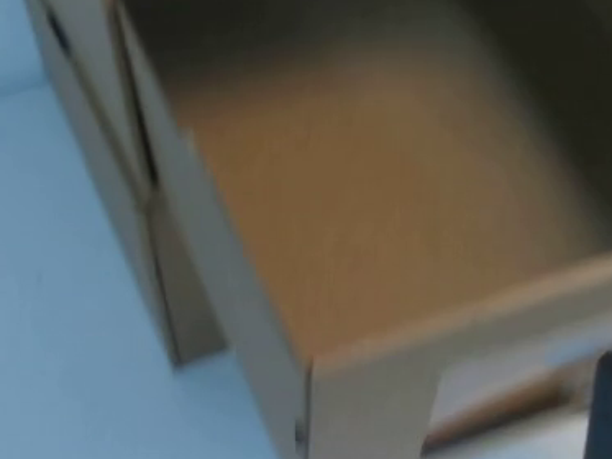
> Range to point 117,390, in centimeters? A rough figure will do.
47
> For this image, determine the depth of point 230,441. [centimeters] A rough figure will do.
45
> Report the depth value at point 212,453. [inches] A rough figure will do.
18
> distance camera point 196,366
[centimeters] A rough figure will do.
48
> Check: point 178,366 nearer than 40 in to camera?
yep
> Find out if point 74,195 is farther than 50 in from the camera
nope
